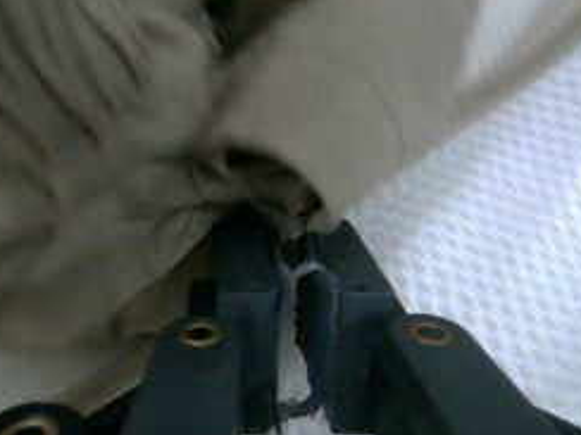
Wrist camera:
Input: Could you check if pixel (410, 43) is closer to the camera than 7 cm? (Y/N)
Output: N
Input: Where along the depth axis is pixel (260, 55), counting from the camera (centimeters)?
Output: About 9.5 cm from the camera.
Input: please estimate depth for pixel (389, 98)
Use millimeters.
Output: 101 mm, roughly.
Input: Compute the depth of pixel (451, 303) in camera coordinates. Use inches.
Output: The camera is 5.3 in from pixel (451, 303).
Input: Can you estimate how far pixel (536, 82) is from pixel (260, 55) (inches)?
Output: Best guess: 4.0 in.
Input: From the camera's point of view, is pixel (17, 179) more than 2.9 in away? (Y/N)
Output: Y
